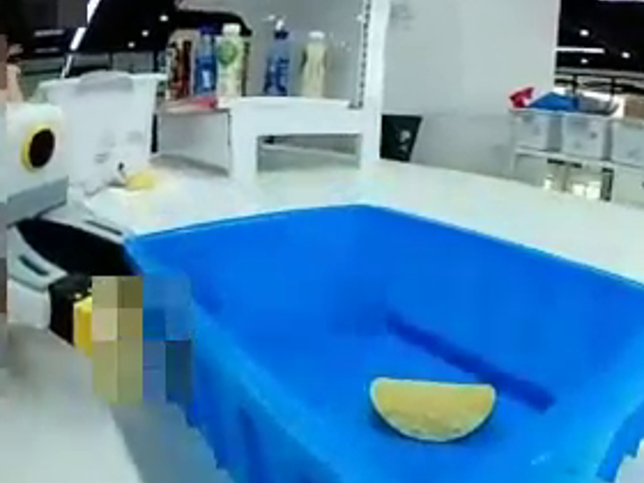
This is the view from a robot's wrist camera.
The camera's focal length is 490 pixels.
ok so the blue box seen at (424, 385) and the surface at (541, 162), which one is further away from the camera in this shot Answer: the surface at (541, 162)
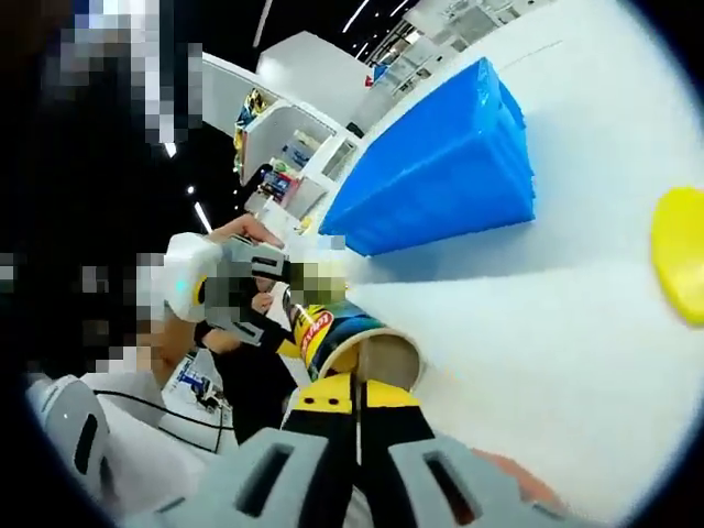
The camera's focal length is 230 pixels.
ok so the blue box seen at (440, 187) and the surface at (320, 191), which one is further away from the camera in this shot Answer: the surface at (320, 191)
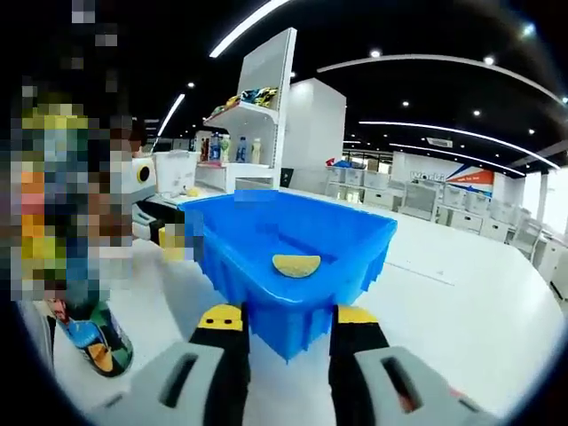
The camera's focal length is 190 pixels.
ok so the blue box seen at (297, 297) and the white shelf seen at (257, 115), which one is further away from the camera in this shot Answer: the white shelf
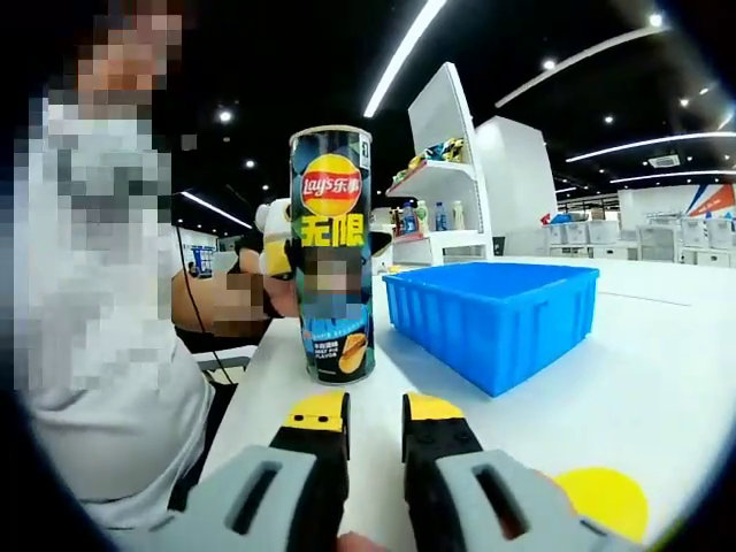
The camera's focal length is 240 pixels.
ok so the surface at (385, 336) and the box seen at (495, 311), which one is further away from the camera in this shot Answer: the surface at (385, 336)
